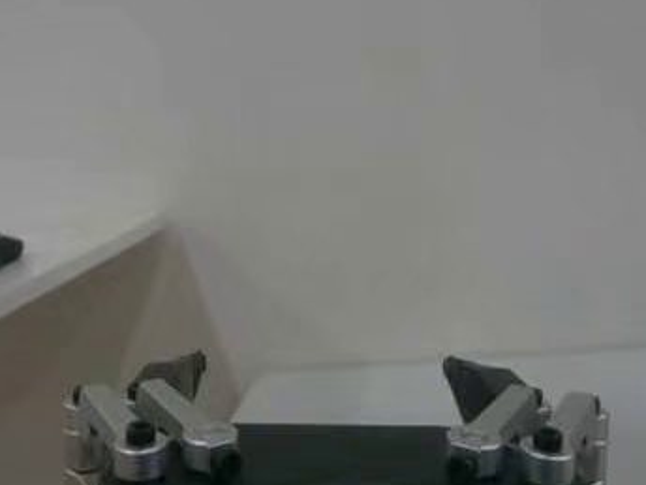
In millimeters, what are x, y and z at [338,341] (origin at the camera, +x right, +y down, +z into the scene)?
(17, 112, 713)

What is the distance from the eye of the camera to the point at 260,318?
2.371 ft

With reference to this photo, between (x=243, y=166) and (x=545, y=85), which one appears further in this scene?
(x=243, y=166)

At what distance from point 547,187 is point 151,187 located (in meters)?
0.430

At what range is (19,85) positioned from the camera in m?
0.689

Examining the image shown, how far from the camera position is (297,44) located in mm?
631

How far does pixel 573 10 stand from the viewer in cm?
58.4

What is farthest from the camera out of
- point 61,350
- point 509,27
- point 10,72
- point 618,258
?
point 61,350

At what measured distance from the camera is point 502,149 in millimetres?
629

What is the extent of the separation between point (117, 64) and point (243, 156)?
0.172 meters

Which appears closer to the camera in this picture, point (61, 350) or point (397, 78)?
point (397, 78)

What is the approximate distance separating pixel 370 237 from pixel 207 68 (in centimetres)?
25.3

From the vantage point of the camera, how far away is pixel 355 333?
708 mm

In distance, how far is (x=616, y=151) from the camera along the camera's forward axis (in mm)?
613

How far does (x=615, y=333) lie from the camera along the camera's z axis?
0.657 meters

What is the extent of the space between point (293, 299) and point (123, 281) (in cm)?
21.0

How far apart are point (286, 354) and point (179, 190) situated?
22.6 centimetres

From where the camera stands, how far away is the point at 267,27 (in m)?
0.630

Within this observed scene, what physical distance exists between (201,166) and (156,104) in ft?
0.276

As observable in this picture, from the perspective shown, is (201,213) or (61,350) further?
(61,350)

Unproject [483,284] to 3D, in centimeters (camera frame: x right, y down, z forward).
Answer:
(17.1, 4.5, 66.9)

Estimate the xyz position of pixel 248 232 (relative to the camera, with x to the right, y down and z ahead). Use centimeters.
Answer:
(-8.4, -1.2, 69.5)

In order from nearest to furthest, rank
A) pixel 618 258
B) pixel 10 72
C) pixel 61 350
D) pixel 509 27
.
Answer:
pixel 509 27
pixel 618 258
pixel 10 72
pixel 61 350
